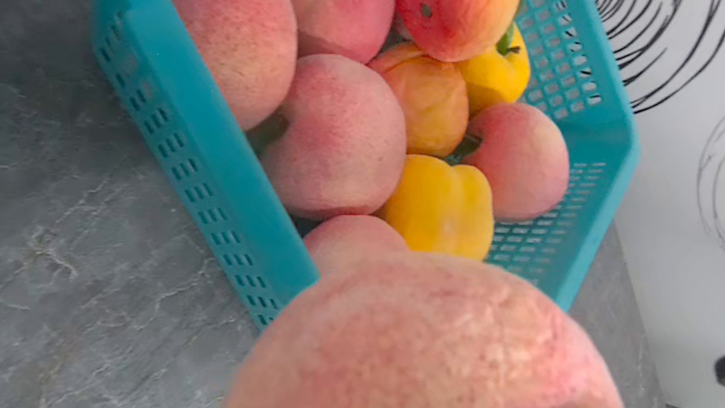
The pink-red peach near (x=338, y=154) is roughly 59 mm across.
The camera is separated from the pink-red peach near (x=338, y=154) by 249 mm.
